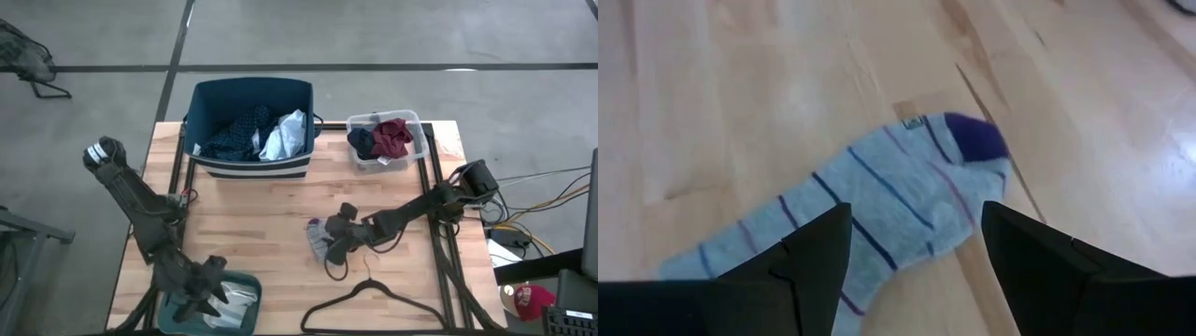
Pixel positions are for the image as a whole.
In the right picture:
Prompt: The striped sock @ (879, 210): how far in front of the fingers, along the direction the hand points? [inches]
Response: Around 1.1 inches.

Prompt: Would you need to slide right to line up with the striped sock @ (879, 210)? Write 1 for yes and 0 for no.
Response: 0

